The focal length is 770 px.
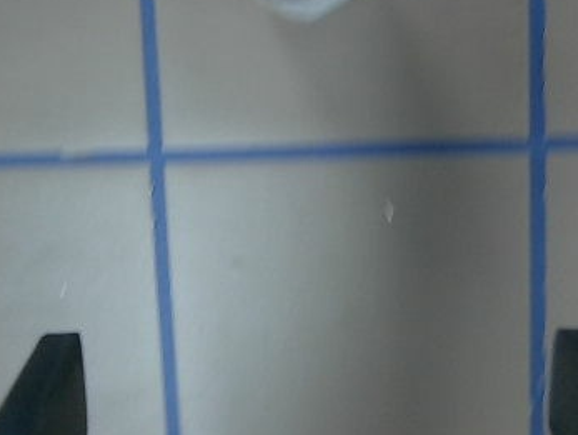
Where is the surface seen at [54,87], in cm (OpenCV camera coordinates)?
(-15.6, -8.6, 50.3)

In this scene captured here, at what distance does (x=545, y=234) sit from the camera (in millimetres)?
494

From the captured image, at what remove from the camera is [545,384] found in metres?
0.51

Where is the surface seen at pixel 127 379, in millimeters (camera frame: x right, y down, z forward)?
(-110, 110, 531)

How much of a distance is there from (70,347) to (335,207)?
0.37 meters

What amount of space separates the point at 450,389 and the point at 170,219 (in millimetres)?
213

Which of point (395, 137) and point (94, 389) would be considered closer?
point (395, 137)

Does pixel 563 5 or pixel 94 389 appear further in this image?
pixel 94 389

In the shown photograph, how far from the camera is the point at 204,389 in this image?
52.7cm

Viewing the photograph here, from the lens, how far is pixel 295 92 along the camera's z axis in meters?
0.49

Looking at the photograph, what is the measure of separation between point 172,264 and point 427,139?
0.608ft

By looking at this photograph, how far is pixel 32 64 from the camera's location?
502 mm

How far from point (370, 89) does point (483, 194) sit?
97 millimetres

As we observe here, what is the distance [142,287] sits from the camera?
0.52m

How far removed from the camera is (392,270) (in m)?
0.51

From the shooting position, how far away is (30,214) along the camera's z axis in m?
0.52

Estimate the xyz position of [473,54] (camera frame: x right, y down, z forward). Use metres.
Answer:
(0.115, -0.102, 0.481)

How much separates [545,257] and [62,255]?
31.5 centimetres

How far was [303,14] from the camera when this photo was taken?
47.7cm

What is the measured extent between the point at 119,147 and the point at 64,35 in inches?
3.24
